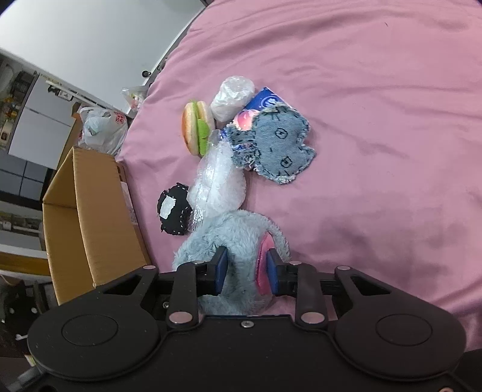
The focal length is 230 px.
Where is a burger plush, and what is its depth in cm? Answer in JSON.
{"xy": [196, 128], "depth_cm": 20.0}
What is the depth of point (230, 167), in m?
0.18
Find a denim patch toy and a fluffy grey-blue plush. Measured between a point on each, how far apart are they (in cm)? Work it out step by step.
Denim patch toy: pixel (277, 147), depth: about 17.1 cm
Fluffy grey-blue plush: pixel (237, 234), depth: about 13.5 cm
Difference across the image: about 6.8 cm
Depth difference = 17.1 - 13.5 = 3.6 cm
Straight-line distance = sqrt(difference across the image^2 + depth difference^2) = sqrt(6.8^2 + 3.6^2) = 7.7 cm
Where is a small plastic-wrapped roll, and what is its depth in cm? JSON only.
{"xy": [231, 96], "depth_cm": 19.3}
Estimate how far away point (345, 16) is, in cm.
17.7
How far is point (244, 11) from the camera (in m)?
0.26
